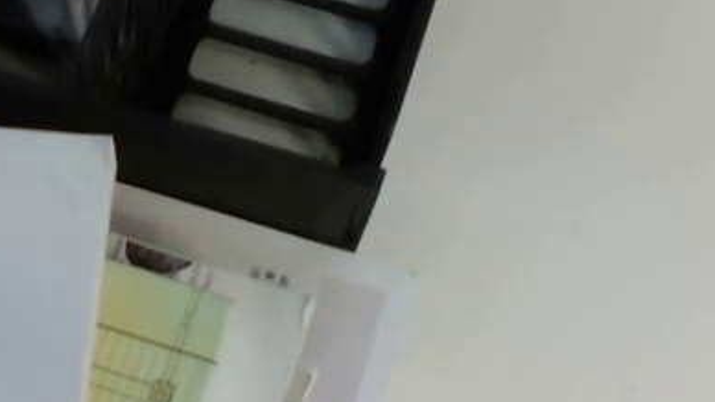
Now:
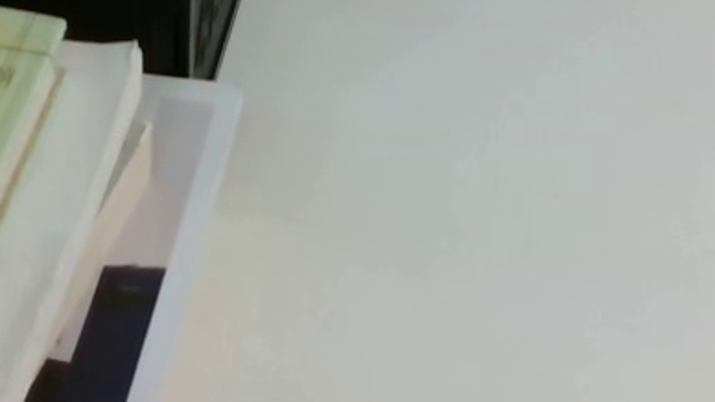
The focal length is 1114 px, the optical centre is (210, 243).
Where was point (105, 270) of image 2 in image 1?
out of view
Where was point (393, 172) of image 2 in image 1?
[571, 316]
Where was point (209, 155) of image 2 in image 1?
[374, 367]
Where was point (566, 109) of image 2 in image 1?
out of view
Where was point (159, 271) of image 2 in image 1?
out of view
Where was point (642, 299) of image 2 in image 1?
out of view
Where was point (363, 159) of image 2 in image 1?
[539, 294]
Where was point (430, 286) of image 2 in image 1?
out of view
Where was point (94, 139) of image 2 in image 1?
out of view
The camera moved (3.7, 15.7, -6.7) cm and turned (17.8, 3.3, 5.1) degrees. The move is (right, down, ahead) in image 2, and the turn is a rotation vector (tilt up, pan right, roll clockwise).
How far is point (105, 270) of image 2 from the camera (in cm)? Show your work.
In image 1: out of view, so can't triangulate
Estimated depth ~ 33.3 cm
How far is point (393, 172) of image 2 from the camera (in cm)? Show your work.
In image 1: (571, 316)
Lens distortion: small
With the camera's turn undone = (571, 316) rotated by (-17.8, -3.3, -5.1) degrees = (544, 645)
Parallax in y = 645 - 172 = 473 px
Pixels from centre = 645 - 243 = 402 px
Depth = (focal length * move down - pixels from centre * move ahead) / parallax = (1114 * 15.7 - 402 * (-6.7)) / 473 = (17489.8 - (-2693.4)) / 473 = 20183.2 / 473 = 42.7 cm
